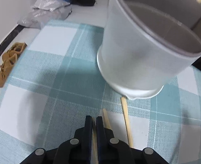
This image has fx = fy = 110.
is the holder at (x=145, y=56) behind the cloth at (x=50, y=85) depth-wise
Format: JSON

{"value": false}

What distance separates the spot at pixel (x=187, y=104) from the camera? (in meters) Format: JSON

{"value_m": 0.167}

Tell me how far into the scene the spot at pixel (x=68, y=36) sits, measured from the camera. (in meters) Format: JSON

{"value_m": 0.192}

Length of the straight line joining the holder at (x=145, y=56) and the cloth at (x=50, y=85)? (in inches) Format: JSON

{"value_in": 5.0}

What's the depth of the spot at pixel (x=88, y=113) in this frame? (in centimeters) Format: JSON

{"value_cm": 13.7}

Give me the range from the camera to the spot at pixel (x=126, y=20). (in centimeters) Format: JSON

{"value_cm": 6.9}

